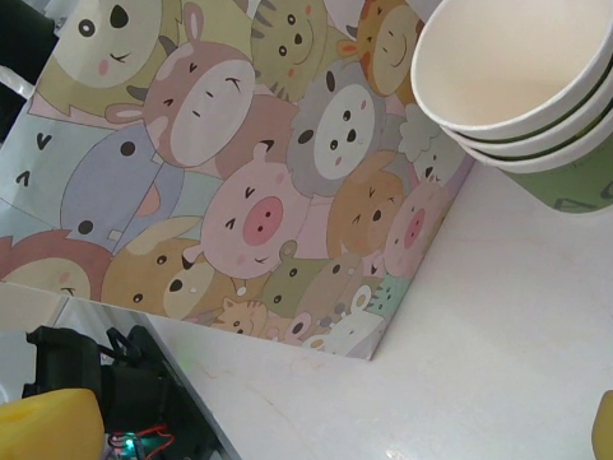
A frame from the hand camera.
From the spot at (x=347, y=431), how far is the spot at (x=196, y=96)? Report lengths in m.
0.265 metres
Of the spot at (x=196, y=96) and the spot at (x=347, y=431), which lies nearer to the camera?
the spot at (x=196, y=96)
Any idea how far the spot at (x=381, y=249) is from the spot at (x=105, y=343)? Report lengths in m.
0.448 metres
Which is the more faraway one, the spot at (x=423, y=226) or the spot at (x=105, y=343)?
the spot at (x=105, y=343)
